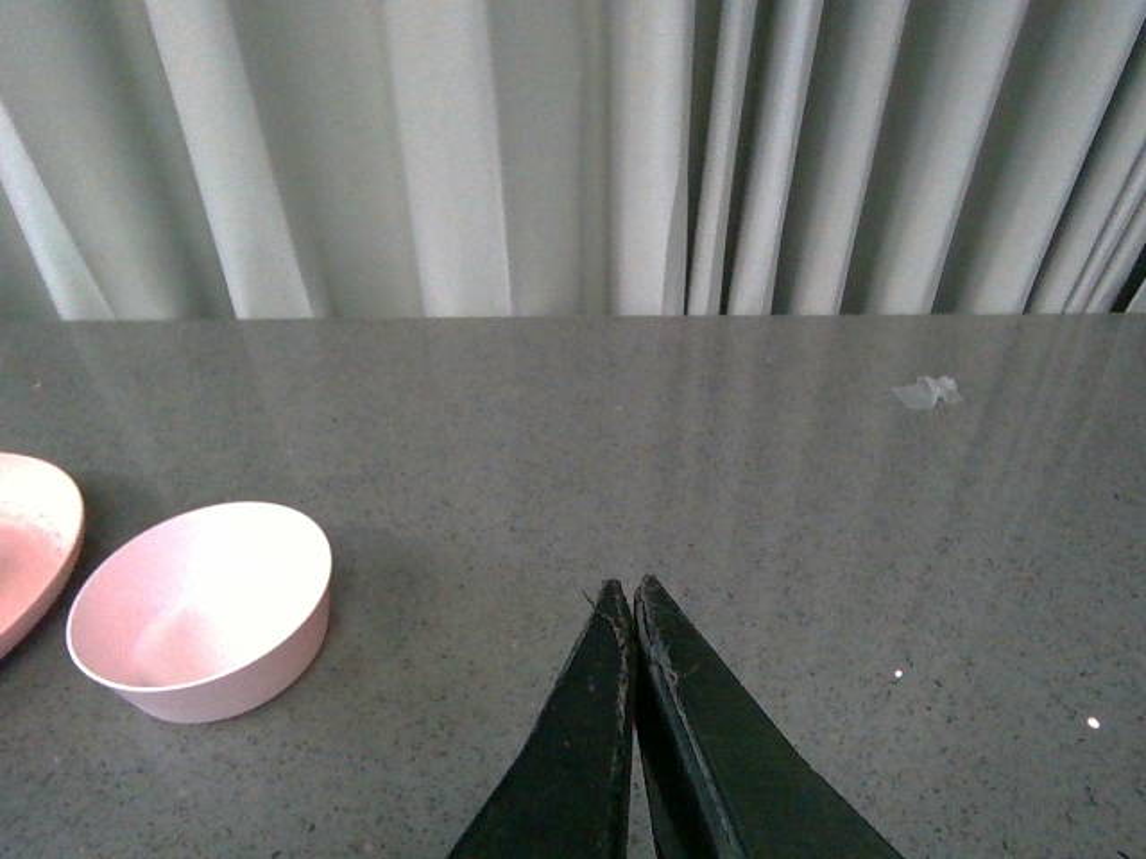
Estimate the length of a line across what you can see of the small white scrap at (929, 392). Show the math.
True span ≈ 5.4 cm
Edge pixels: (894, 392), (958, 392)
Span in the image = 958 - 894 = 64 px
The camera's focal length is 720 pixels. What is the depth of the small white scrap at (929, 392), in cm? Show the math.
Depth = focal length × true span / span in the image = 720 × 5.4 / 64 = 60.8 cm
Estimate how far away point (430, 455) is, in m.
0.51
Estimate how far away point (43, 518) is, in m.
0.44
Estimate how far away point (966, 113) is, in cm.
56.8
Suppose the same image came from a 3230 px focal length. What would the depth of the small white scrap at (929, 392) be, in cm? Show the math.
Depth = focal length × true span / span in the image = 3230 × 5.4 / 64 = 272.5 cm
